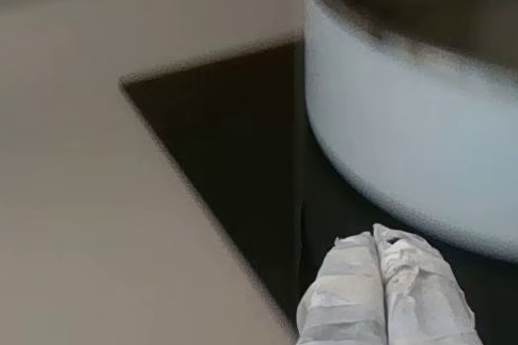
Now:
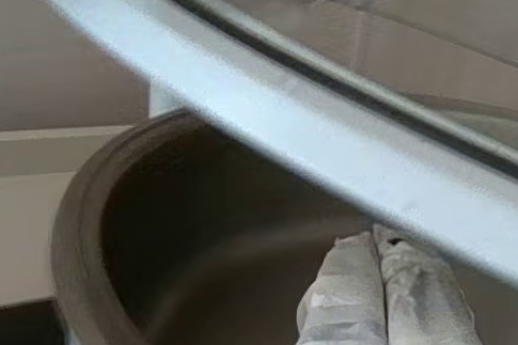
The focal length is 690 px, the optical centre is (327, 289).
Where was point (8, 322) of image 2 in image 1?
[235, 60]
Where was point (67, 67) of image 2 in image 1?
out of view
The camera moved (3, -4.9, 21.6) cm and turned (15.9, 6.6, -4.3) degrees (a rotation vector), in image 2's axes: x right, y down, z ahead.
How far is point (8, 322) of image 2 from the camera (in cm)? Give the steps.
Match in image 1: (235, 60)
Lens distortion: small
Without the rotation = (235, 60) rotated by (-15.9, -6.6, 4.3) degrees = (169, 248)
Shift in x = 169 - 8 = 161 px
Pixels from centre = 169 - 327 = -158 px
Depth = (focal length * move right - pixels from centre * move ahead) / shift = (690 * 3 - (-158) * 21.6) / 161 = (2070 - (-3412.8)) / 161 = 5482.8 / 161 = 34.1 cm
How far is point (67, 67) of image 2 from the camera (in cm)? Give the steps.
Match in image 1: out of view, so can't triangulate
Estimated depth: about 52.0 cm
